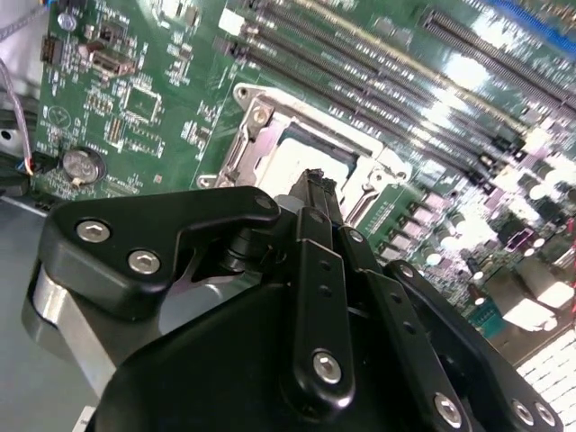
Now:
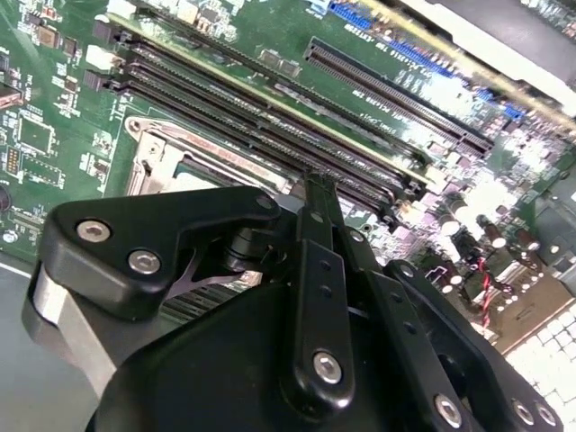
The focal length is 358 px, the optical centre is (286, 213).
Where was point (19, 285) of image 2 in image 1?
hidden
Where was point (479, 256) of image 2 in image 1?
[567, 218]
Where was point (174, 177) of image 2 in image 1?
[278, 144]
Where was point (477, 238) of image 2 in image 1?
[559, 204]
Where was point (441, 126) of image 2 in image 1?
[545, 90]
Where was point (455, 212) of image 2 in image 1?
[544, 176]
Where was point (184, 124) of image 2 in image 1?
[291, 91]
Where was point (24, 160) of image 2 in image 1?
[127, 129]
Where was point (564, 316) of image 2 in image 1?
out of view
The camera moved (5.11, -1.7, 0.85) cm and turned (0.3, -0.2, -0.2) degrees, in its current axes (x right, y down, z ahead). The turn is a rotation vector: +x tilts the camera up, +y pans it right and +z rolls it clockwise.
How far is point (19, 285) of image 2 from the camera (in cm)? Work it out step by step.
Match in image 1: hidden, so can't triangulate
Depth by eye: about 20.9 cm
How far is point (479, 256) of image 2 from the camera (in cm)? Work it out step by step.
Match in image 1: (567, 218)
Lens distortion: small
With the camera's turn undone = (567, 218) rotated by (-0.3, 0.2, 0.2) degrees = (569, 221)
Disparity in x = 569 - 479 = 90 px
Pixels from centre = 569 - 286 = 283 px
Depth = (focal length * move right - pixels from centre * move ahead) / disparity = (358 * 5.11 - 283 * 0.85) / 90 = (1829.38 - 240.55) / 90 = 1588.83 / 90 = 17.7 cm
